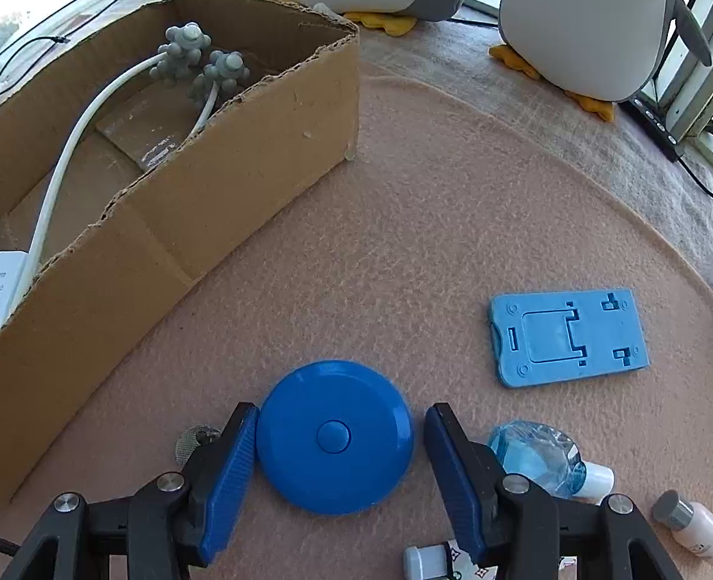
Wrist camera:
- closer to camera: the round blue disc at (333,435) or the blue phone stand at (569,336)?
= round blue disc
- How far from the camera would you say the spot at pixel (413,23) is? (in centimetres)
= 24.2
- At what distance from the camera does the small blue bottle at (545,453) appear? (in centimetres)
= 10.5
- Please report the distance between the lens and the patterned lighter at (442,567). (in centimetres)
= 9.2
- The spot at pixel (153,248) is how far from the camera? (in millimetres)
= 102
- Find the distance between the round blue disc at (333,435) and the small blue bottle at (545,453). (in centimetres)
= 7.2
